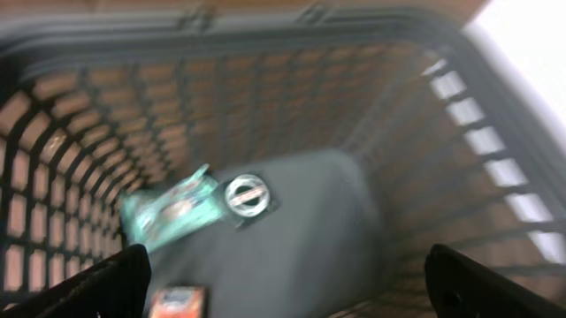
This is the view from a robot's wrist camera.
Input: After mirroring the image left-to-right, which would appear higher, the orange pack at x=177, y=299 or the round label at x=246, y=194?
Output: The round label.
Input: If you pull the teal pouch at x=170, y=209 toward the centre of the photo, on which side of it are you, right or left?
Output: Right.
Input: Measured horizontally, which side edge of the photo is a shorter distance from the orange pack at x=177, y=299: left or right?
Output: Left.
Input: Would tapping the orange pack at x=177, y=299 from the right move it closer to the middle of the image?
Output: No.
